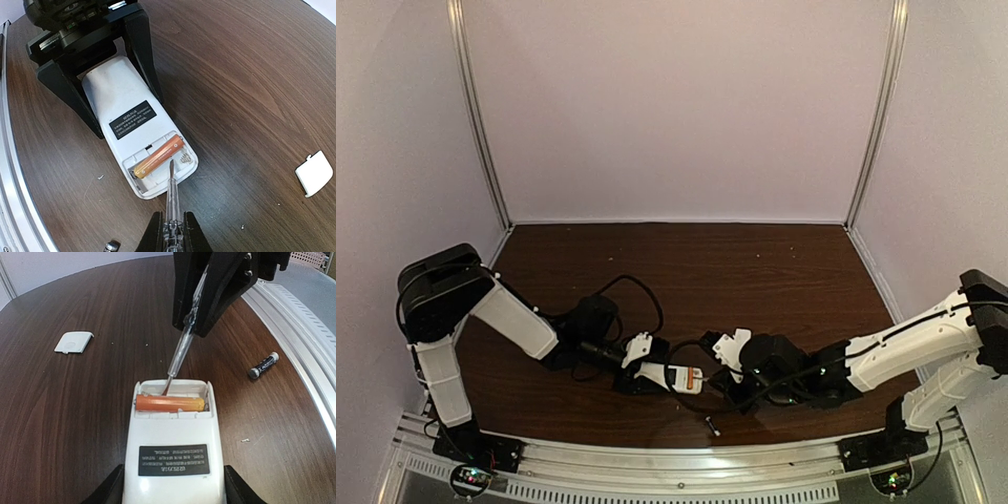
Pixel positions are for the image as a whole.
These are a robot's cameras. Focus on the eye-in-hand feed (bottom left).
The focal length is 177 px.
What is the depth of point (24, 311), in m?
0.313
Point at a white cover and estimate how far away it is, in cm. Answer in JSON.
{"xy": [73, 342], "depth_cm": 19.6}
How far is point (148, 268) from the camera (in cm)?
36.3
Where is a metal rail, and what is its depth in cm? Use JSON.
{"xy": [299, 346], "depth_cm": 17.8}
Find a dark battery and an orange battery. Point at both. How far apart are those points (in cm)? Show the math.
Dark battery: pixel (262, 365), depth ≈ 15.1 cm
Orange battery: pixel (170, 403), depth ≈ 10.7 cm
Gap across the image ≈ 9.1 cm
Depth gap = 15.1 - 10.7 = 4.4 cm
Total distance = √(gap across the image² + depth gap²) = √(9.1² + 4.4²) = 10.1 cm
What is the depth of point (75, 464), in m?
0.113
